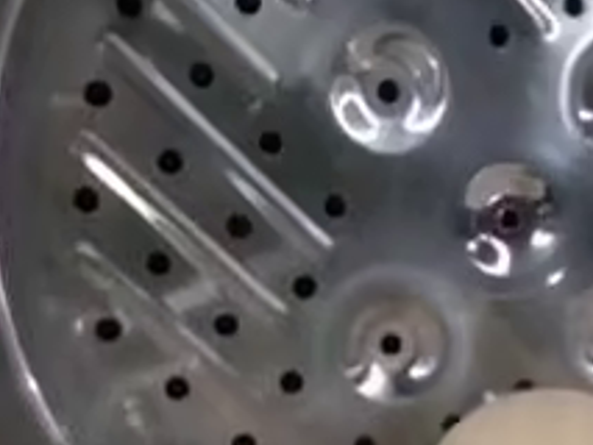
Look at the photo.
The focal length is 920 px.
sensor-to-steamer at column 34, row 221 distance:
26cm
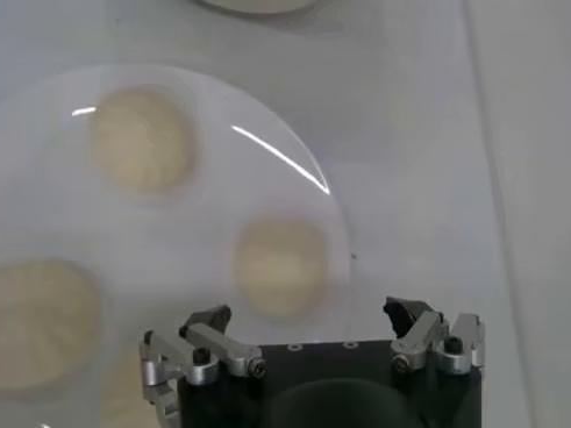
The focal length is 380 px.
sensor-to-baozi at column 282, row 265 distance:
35cm
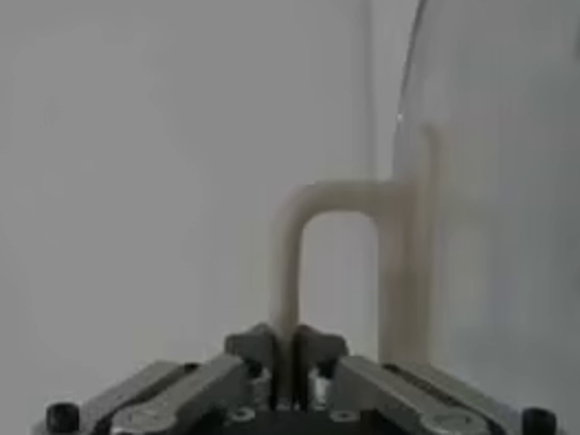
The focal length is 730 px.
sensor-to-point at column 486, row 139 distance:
31cm
